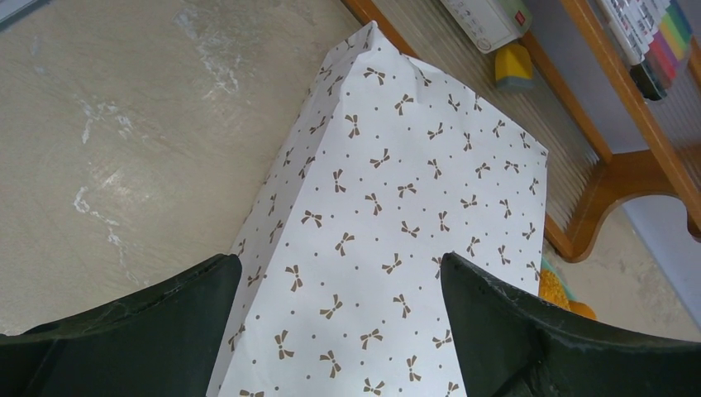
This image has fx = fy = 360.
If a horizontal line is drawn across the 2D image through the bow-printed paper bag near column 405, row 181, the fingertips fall below it.
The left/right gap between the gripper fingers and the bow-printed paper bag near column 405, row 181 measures 4.8 cm to the right.
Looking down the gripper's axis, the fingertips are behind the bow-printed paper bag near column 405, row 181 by 12.6 cm.
